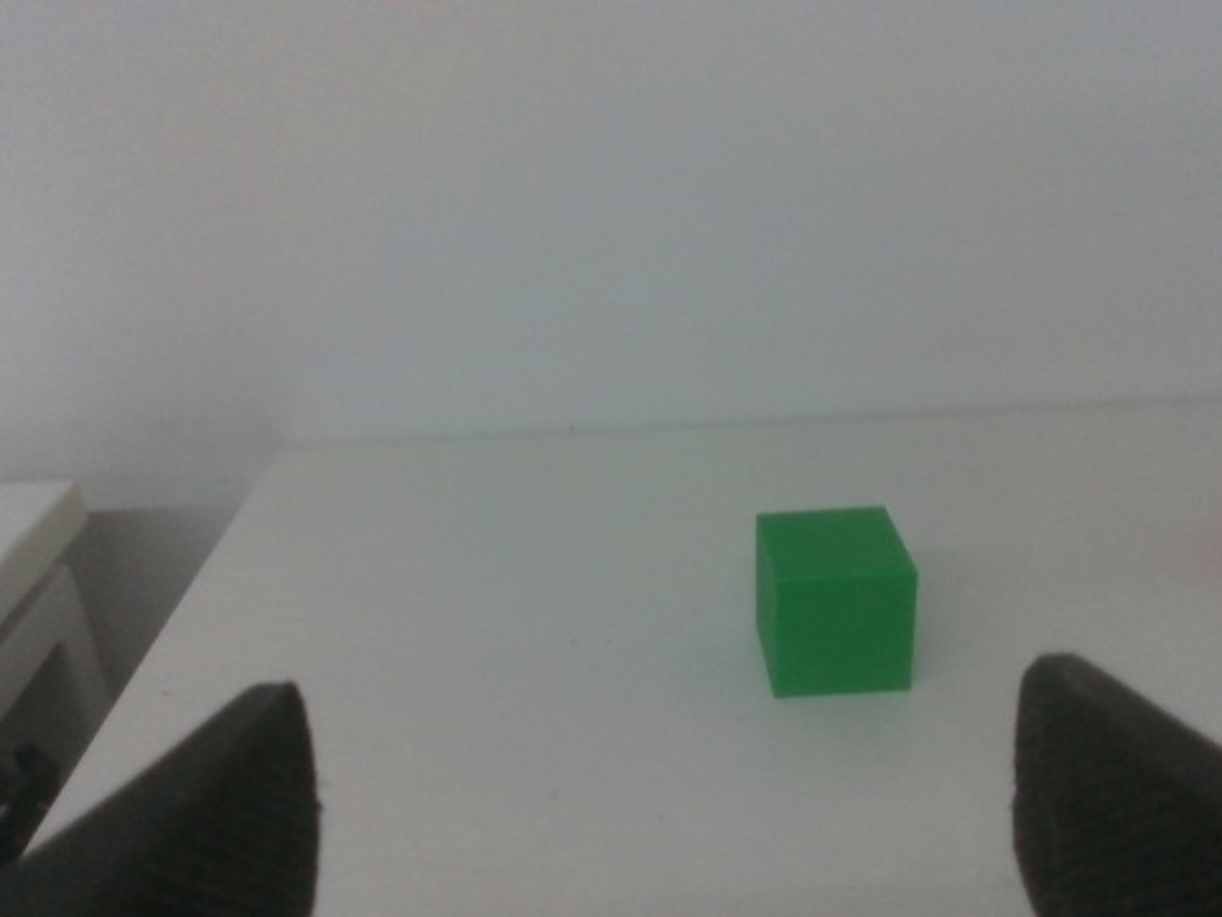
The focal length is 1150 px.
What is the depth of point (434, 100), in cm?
58.8
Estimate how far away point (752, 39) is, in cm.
58.0
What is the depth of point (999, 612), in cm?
47.6
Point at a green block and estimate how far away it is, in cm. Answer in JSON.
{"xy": [833, 559], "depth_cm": 41.5}
